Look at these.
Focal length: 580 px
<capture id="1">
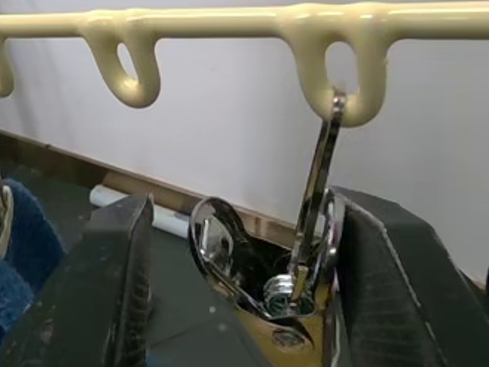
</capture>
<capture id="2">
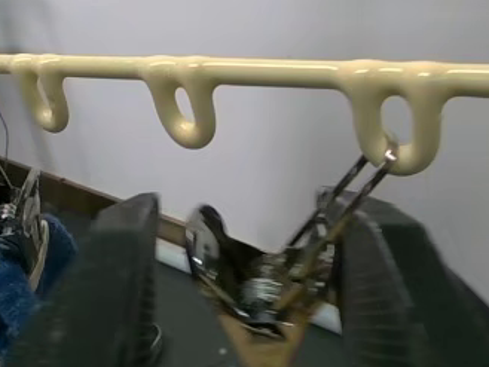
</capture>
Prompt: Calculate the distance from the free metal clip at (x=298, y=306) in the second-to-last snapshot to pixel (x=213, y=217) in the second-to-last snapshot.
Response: 2.2 cm

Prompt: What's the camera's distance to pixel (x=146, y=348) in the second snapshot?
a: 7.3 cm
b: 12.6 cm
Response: a

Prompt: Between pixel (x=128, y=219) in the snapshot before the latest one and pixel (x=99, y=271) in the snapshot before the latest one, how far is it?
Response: 1.4 cm

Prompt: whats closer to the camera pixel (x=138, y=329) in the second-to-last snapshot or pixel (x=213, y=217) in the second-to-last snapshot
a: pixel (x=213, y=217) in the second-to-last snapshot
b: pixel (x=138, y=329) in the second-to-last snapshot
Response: b

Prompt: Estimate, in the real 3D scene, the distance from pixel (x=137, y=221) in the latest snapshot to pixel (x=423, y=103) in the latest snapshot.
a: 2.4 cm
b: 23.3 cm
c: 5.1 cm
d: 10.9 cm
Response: c

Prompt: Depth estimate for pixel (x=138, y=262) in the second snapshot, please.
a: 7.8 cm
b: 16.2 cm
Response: a

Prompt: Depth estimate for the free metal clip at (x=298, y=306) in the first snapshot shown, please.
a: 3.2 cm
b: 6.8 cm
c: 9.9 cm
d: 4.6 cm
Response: c

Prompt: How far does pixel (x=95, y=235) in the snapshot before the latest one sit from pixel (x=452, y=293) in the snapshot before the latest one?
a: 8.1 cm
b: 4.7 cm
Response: b

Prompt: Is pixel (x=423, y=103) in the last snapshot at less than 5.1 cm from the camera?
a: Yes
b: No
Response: b

